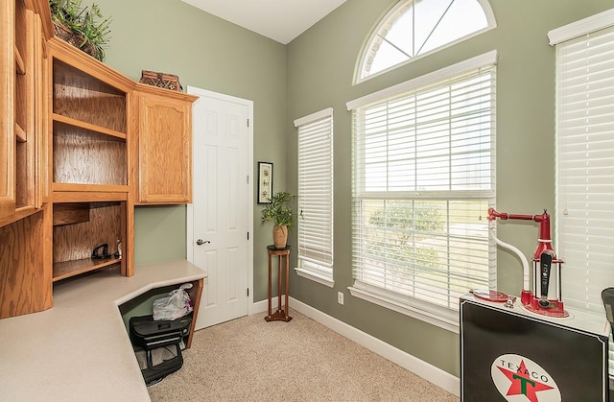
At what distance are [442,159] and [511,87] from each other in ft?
1.93

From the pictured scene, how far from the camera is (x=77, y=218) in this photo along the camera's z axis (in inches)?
86.0

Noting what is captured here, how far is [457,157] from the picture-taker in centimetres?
204

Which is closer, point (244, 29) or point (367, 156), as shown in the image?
point (367, 156)

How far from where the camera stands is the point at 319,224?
3.25 m

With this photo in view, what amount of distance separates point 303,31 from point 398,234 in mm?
2668

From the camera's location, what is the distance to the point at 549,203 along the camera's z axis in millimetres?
1637

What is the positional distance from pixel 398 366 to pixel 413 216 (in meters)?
1.25

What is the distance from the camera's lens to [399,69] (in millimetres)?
2408

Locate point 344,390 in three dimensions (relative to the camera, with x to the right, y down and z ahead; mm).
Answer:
(276, 1382, 2078)

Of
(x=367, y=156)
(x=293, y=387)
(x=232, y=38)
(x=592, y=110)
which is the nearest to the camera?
(x=592, y=110)

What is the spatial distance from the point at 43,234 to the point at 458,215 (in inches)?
104

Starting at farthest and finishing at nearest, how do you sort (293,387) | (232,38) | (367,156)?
(232,38)
(367,156)
(293,387)

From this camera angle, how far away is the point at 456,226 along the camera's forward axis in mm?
2070

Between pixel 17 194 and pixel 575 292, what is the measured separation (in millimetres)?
2672

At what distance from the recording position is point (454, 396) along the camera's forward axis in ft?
6.55

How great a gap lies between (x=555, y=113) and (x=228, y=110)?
286 centimetres

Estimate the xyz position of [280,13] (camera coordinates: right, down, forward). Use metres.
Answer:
(-0.29, -2.03, 3.10)

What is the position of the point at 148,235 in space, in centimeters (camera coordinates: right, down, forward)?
(-151, 33, 272)

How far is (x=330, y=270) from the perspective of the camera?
10.3 ft

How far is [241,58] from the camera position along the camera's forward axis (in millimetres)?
3355

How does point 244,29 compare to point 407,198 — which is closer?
point 407,198

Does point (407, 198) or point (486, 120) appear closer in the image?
point (486, 120)
